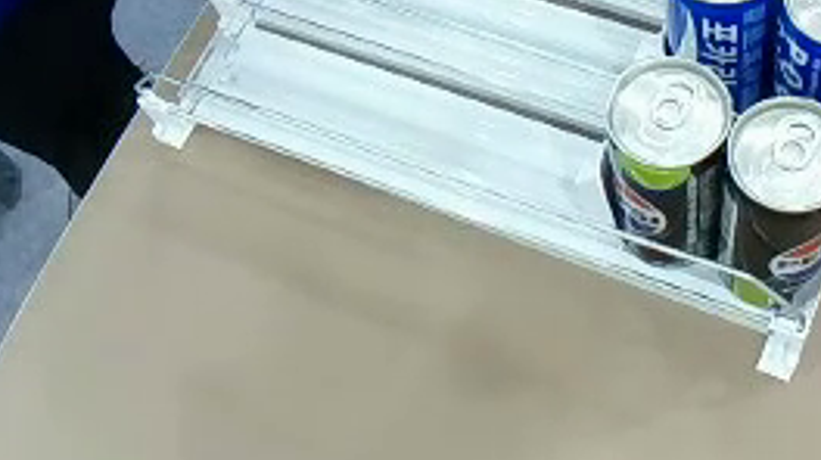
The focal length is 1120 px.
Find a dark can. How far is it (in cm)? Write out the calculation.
Location: (673, 107)
Endpoints: (604, 154), (718, 166)
Span in pixels = √((718 − 604)² + (166 − 154)²) = 115 px
Physical span ≈ 4.7 cm
Distance = focal length × physical span / span in pixels = 1120 × 4.7 / 115 = 45.8 cm
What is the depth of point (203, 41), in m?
0.635
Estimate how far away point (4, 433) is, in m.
0.559
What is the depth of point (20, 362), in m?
0.575
